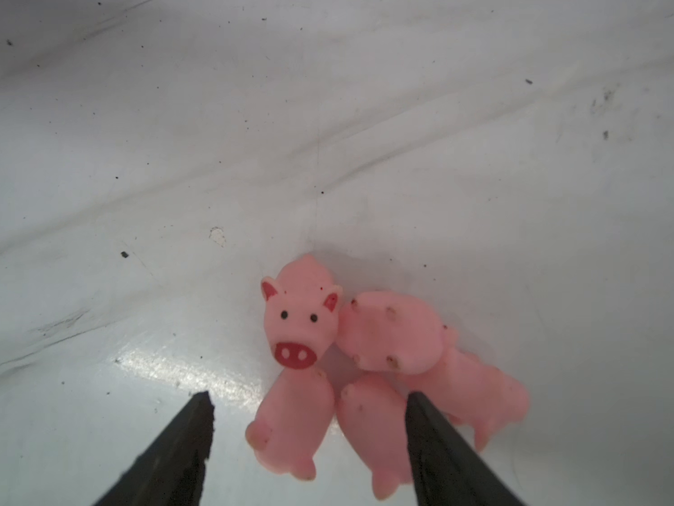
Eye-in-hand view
Question: Checking: how far is the spot at pixel (514,426) from my camera right now? Measure in m. Return JSON.
Answer: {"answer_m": 0.157}

Question: closest to cam between the spot at pixel (123,295) and the spot at pixel (480,466)? Return JSON.
Answer: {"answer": "spot at pixel (480,466)"}

Question: distance from camera to the spot at pixel (464,313)? Measure in m. Return JSON.
Answer: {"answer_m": 0.157}

Question: Depth estimate for the spot at pixel (622,237), please. Measure in m. Return JSON.
Answer: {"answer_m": 0.161}

Question: If I'm looking through this camera, how far away is the spot at pixel (83,391)? Measure in m. Return JSON.
Answer: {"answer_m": 0.148}

Question: Range to the spot at pixel (609,240)? Measure in m. Return JSON.
Answer: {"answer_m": 0.161}

Question: If you measured straight from the spot at pixel (609,240) to the spot at pixel (480,466) with a ruler, what would you get? Measure in m. Return JSON.
Answer: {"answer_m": 0.143}

